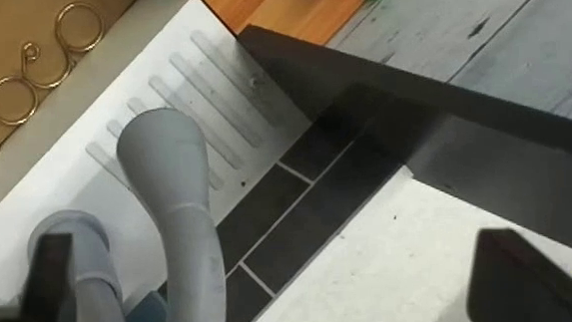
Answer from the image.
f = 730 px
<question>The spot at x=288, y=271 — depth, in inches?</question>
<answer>About 15.6 inches.</answer>
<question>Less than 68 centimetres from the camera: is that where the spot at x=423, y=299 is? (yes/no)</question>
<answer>no</answer>
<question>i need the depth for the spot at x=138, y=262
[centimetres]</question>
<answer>I'd say 44.6 centimetres.</answer>
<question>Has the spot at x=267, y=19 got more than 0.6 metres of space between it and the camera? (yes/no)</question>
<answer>no</answer>
